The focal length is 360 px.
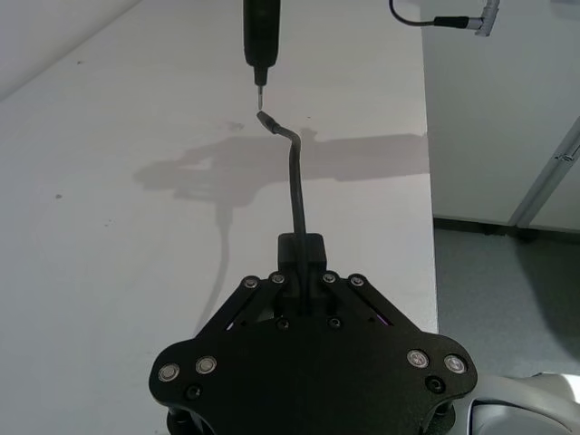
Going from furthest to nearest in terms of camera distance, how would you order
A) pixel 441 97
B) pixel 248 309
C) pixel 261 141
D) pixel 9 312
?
pixel 441 97, pixel 261 141, pixel 9 312, pixel 248 309

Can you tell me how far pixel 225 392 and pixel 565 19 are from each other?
3.179 ft

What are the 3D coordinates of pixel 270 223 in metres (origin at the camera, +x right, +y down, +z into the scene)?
(-0.019, 0.010, 0.322)

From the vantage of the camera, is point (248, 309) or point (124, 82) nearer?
point (248, 309)

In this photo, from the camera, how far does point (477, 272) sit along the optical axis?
3.635 feet

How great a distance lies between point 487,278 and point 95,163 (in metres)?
1.112

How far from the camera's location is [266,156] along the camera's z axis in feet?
1.254

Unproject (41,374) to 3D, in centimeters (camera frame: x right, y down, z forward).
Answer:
(-16.9, 11.0, 23.9)

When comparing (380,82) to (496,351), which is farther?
(496,351)

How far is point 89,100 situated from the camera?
0.453 meters

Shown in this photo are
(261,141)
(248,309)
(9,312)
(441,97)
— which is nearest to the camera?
(248,309)

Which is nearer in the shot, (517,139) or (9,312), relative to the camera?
(9,312)

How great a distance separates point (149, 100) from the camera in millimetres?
455

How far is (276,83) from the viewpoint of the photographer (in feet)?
1.548

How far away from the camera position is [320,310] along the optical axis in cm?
14.4

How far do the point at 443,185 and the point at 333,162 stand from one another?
0.824m

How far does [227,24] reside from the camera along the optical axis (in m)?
0.598

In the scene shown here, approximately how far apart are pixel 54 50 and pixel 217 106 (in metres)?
0.292

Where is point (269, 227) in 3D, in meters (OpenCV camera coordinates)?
(-0.019, 0.014, 0.318)

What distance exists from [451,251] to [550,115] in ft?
1.581

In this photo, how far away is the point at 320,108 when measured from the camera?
1.414 ft

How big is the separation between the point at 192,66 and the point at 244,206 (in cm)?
28.5

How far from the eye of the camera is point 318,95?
0.450m
